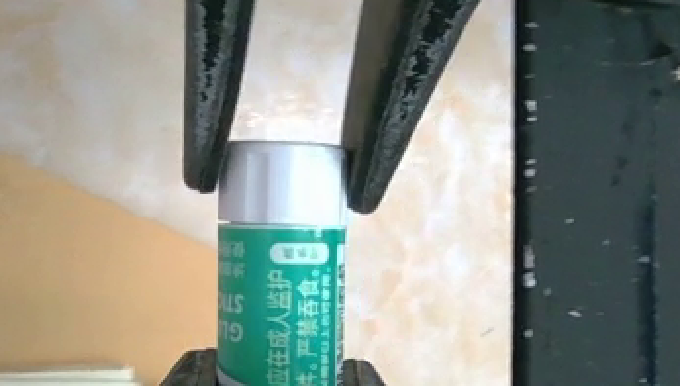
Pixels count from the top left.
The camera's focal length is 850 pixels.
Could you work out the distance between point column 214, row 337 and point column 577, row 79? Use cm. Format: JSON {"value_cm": 19.7}
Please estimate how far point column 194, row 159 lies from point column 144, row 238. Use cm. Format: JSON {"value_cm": 18.9}
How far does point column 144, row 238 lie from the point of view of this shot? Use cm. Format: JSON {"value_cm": 30.2}
